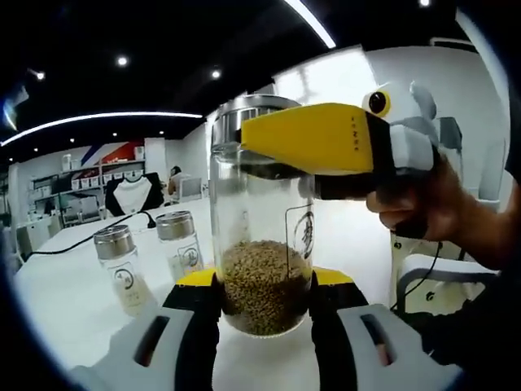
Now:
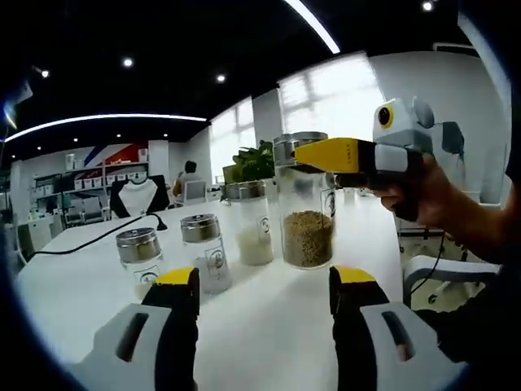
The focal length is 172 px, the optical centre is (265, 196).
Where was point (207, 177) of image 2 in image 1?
[204, 173]
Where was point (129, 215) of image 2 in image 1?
[123, 213]
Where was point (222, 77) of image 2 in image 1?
[217, 74]
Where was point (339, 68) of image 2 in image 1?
[335, 63]
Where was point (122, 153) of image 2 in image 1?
[119, 152]
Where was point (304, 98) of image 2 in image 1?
[299, 94]
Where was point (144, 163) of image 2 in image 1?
[141, 161]
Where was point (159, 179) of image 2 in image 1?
[154, 177]
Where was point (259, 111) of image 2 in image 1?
hidden
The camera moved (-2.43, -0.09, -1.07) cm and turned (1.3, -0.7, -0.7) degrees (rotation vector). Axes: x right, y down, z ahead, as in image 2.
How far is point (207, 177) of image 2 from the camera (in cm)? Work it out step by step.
Match in image 1: (204, 173)
Lens distortion: small
With the camera's turn undone = (204, 173) rotated by (-1.3, 0.7, 0.7) degrees = (207, 176)
Parallax in y = 176 - 177 = -1 px, too small to triangulate
Depth: about 409.7 cm
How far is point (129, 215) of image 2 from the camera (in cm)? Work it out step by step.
Match in image 1: (123, 213)
Lens distortion: too large to triangulate
Depth: about 83.7 cm
